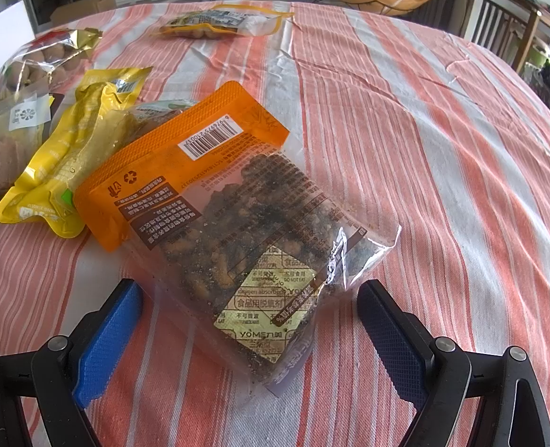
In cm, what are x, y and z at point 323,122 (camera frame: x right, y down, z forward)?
(3.2, -6.4, 17.4)

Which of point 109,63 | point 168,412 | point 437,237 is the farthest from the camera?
point 109,63

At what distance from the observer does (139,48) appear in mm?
236

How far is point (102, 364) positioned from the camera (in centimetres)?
6.9

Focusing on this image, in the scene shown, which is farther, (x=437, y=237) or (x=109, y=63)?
(x=109, y=63)

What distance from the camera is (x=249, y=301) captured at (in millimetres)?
89

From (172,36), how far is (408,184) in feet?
0.922

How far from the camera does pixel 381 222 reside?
0.136 metres

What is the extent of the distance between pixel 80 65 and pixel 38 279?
9.78 inches

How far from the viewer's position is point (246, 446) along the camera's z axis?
0.081m

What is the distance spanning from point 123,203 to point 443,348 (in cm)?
12.4

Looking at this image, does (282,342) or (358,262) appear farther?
(358,262)

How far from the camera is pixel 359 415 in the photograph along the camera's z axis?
0.089 m

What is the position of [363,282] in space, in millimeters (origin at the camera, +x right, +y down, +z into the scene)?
(38, 26, 118)

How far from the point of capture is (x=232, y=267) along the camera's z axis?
94 mm

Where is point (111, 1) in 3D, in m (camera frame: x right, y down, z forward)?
(-1.435, -1.997, 1.676)

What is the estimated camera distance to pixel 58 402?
4.1 cm

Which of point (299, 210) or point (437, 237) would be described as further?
point (437, 237)

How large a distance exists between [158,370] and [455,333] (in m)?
0.127

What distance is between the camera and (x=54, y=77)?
6.95 inches

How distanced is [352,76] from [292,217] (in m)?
0.172

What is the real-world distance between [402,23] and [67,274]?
49.4 centimetres

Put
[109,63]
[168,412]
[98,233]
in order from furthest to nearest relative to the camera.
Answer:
1. [109,63]
2. [98,233]
3. [168,412]
